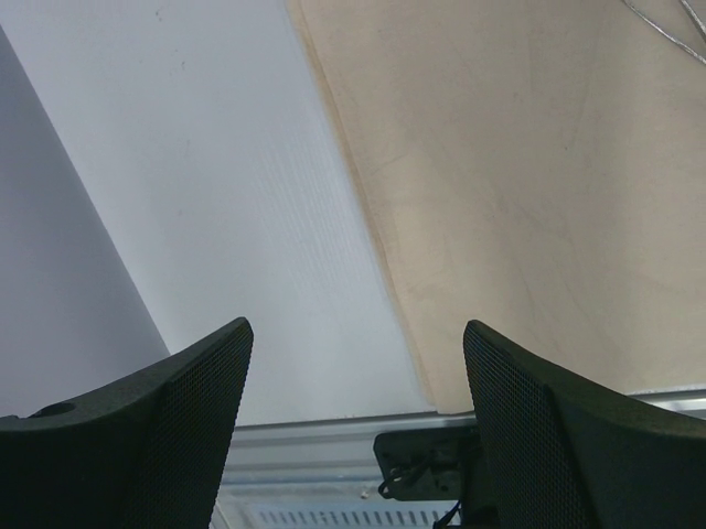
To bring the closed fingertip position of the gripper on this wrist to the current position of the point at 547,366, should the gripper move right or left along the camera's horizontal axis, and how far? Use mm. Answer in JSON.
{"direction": "right", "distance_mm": 45}

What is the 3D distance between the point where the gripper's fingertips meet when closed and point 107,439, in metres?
0.093

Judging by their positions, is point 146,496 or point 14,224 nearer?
point 146,496

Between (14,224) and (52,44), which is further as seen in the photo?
(14,224)

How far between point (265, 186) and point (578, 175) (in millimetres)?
193

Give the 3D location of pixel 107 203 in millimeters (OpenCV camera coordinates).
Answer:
(-192, -49, 324)

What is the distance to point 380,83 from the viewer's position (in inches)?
9.65

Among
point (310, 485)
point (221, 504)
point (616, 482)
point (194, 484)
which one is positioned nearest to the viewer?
point (616, 482)

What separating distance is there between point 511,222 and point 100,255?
1.034ft

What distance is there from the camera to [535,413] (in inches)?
3.43

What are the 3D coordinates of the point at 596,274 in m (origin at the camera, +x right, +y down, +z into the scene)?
(0.146, 0.005, 0.264)

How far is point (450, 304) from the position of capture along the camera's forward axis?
0.294 metres

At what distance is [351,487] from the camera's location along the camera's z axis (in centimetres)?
38.1

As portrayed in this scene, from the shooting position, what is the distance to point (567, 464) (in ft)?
0.243

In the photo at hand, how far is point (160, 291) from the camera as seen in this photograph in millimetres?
348

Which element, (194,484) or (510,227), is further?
(510,227)

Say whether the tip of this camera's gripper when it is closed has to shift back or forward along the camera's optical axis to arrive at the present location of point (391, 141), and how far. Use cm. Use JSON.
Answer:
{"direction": "forward", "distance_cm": 10.9}

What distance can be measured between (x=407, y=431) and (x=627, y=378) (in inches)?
6.60

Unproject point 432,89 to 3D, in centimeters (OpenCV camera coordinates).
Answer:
(4.1, -10.0, 24.1)

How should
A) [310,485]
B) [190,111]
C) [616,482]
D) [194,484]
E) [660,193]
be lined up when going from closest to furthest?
[616,482] → [194,484] → [660,193] → [190,111] → [310,485]

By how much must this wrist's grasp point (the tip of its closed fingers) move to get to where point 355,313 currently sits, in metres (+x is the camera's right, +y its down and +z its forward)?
(-0.002, 0.013, 0.165)

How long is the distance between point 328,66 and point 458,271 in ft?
0.489

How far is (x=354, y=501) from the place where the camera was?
387 mm

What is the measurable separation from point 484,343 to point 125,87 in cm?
28.7

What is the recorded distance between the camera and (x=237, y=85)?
0.870ft

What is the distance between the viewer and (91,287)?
1.184 ft

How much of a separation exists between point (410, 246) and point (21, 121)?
29.9 centimetres
